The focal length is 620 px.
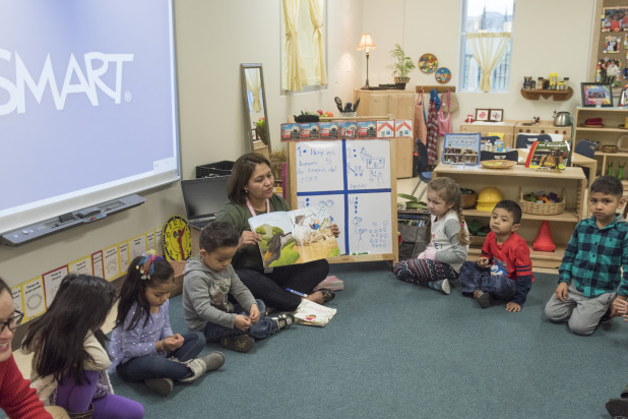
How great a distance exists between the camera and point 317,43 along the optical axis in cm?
794

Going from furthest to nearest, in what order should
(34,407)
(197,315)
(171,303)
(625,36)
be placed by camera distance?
(625,36), (171,303), (197,315), (34,407)

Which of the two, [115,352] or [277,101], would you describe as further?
[277,101]

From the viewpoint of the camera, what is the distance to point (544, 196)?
507 cm

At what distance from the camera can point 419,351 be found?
11.4 ft

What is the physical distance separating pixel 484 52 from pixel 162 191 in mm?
6469

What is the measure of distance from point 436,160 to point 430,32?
6.47ft

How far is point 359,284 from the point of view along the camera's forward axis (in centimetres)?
456

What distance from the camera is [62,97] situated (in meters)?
3.55

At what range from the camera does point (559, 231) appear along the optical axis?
5.17 metres

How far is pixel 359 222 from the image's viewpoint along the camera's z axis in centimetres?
471

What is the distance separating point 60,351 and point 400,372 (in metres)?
1.69

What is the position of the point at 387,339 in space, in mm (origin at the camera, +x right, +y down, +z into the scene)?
(434, 762, 3615)

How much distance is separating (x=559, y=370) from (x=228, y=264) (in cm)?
188

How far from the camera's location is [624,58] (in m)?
8.64

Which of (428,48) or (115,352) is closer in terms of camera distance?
(115,352)

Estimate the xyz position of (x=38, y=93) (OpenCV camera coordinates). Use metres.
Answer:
(-1.49, -0.63, 3.37)

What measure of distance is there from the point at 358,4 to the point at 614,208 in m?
6.86

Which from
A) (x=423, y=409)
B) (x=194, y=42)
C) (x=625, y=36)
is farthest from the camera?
(x=625, y=36)

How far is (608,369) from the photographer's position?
327cm

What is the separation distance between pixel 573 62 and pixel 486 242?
229 inches

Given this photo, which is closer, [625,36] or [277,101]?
[277,101]

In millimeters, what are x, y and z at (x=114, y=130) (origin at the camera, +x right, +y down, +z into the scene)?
(-1292, -509, 4021)
